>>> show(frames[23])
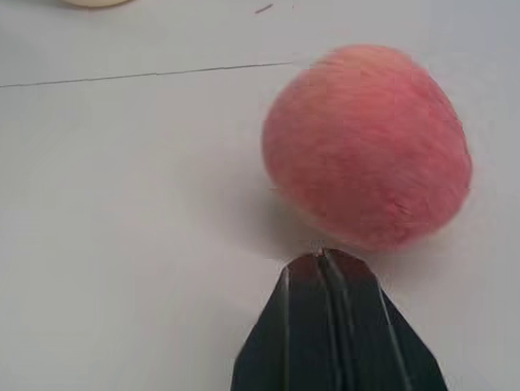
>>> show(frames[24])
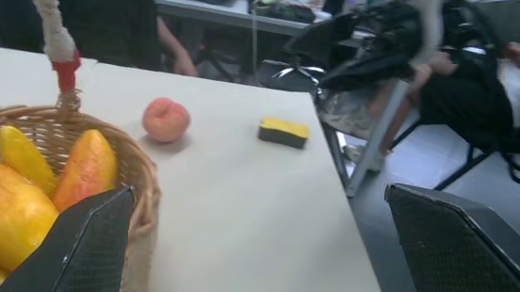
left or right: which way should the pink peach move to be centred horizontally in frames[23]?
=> left
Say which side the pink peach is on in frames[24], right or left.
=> left
